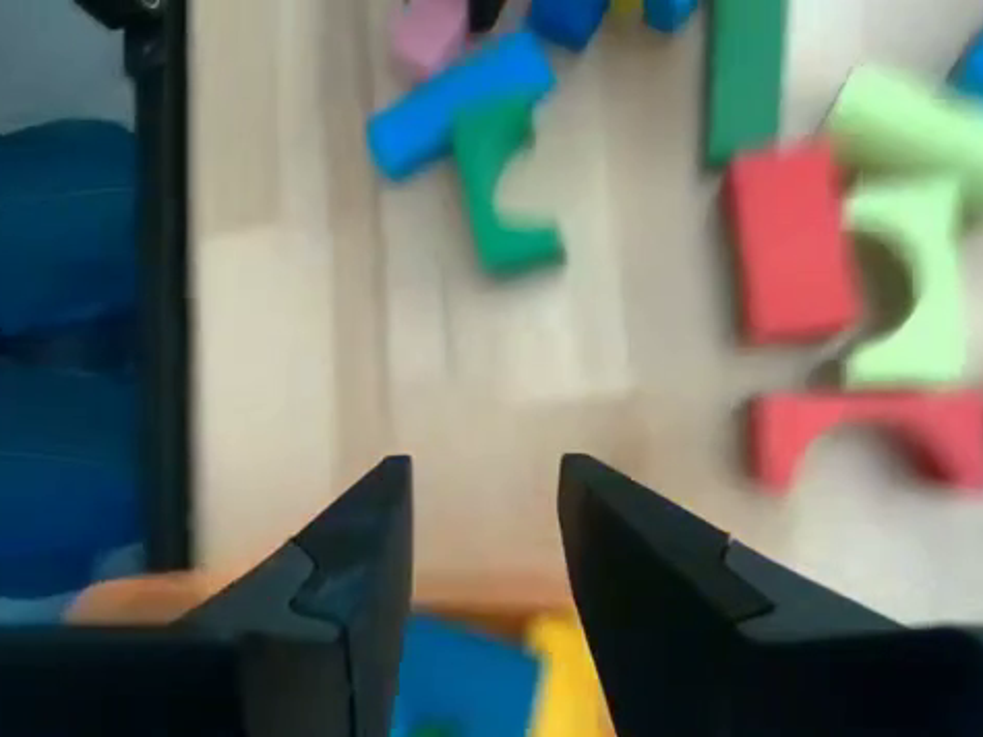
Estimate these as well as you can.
Input: As seen in the frame, should the red block located at <801, 303> be carried up or down to reach the pink block located at <435, 32>?
Output: up
Input: Image-space vertical direction needed to move the green block located at <748, 42> onto the red block located at <801, 303>: up or down?
Output: down
Input: Relative to the green block located at <748, 42>, which way is the pink block located at <435, 32> in the photo: right or left?
Output: left
Input: Which horizontal direction does the red block located at <801, 303> take toward the pink block located at <435, 32> in this image, right or left?
Output: left
